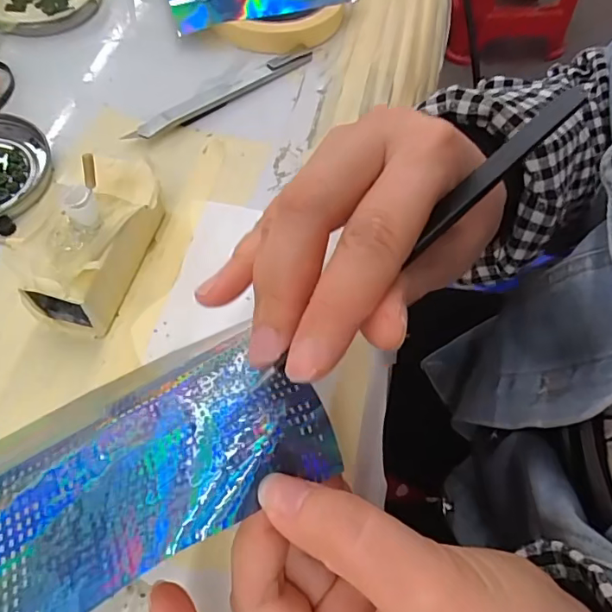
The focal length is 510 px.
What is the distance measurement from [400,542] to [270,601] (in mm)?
50

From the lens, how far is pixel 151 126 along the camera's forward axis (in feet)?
0.96

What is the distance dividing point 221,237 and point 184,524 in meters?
0.16

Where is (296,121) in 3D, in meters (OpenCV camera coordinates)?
(-0.006, -0.113, 0.310)

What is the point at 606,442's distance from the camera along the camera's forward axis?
9.11 inches

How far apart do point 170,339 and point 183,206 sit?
0.08m

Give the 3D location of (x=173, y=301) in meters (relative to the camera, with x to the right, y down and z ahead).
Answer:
(-0.064, -0.002, 0.245)

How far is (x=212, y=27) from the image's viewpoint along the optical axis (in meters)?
0.33

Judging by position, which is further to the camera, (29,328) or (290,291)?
(29,328)

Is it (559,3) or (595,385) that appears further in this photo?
(559,3)

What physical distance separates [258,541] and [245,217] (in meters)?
0.17

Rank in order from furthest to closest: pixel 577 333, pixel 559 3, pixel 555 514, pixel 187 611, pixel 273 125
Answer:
1. pixel 559 3
2. pixel 273 125
3. pixel 577 333
4. pixel 555 514
5. pixel 187 611

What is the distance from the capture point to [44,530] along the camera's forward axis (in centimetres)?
15.6

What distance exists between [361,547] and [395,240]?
0.08m

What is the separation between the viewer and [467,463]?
382mm

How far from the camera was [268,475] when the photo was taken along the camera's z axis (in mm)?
157

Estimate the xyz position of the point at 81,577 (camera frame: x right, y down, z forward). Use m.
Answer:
(-0.063, 0.076, 0.141)

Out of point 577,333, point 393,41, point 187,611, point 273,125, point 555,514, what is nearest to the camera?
point 187,611

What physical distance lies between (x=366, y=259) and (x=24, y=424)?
167 millimetres

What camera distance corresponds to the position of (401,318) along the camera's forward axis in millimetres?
143

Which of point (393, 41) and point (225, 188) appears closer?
point (225, 188)

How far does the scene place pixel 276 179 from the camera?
0.29m

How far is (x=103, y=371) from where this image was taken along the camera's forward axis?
0.23m
